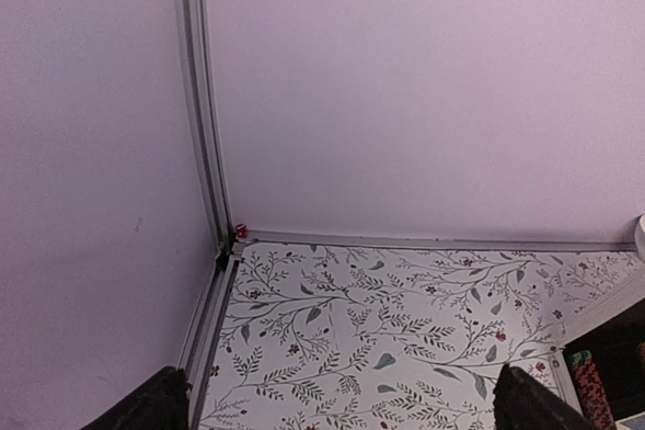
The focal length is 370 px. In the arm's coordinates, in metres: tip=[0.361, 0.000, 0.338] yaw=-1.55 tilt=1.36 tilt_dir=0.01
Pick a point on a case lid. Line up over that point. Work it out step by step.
Case lid: at (632, 293)
Going straight down, the gripper lands: below the picture
Error right in the picture ≈ 0.327 m
Error up in the picture ≈ 0.148 m
Picture right, in the arm's axes = (cos(yaw), sin(yaw)) = (cos(-1.55), sin(-1.55)) = (0.021, -1.000)
Picture up, in the arm's axes = (-sin(yaw), cos(yaw)) = (1.000, 0.021)
Move = error right × picture right + error up × picture up = 0.327 × (0.021, -1.000) + 0.148 × (1.000, 0.021) = (0.155, -0.324) m
New position = tip + move = (0.361, 0.000) + (0.155, -0.324) = (0.516, -0.324) m
Length of the move = √(0.155² + (-0.324)²) = 0.359 m
Lined up to begin with (within 0.02 m)? 0.359 ≥ 0.02, so no
